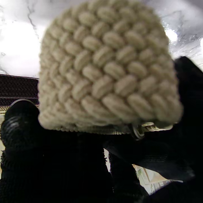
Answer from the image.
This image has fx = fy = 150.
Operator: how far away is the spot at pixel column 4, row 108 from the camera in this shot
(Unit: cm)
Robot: 31.6 centimeters
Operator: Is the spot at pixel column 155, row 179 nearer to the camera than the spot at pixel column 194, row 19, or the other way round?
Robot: the spot at pixel column 194, row 19
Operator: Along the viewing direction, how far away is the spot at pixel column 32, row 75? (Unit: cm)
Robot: 23.2 centimeters
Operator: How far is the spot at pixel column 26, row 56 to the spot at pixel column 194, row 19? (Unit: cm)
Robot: 19.0 centimeters
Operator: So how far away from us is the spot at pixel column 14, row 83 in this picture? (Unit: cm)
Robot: 22.0 centimeters
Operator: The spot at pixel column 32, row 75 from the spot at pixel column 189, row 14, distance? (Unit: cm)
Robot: 21.4 centimeters
